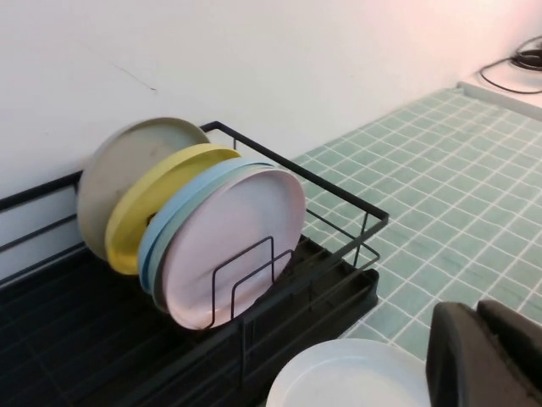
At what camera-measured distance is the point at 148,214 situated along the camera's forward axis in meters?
0.559

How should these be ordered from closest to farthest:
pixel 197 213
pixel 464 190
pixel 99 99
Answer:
1. pixel 197 213
2. pixel 99 99
3. pixel 464 190

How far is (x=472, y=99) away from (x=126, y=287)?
0.951 metres

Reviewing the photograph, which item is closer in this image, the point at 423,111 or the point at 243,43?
the point at 243,43

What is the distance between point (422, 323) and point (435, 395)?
0.532m

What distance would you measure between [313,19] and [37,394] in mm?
643

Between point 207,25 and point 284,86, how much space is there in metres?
0.199

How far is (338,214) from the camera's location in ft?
2.603

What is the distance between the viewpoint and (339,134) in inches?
39.96

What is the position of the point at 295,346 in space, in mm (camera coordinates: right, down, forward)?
(25, 148, 555)

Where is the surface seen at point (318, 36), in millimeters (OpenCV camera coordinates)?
(73, -280, 844)

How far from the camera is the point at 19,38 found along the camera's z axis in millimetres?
519

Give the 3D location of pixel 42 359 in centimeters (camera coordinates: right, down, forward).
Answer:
(-23.7, 15.6, 53.5)

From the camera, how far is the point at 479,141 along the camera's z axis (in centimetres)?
103.9

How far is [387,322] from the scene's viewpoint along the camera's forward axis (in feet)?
2.008

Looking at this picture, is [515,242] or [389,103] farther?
[389,103]

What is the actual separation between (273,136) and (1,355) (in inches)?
20.39

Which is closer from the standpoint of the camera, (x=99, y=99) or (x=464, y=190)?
(x=99, y=99)

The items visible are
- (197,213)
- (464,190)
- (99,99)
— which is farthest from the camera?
(464,190)

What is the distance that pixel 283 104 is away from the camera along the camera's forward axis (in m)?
0.856

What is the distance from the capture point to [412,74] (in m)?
1.125

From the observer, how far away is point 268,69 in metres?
0.794

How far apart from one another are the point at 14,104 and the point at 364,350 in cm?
45.1
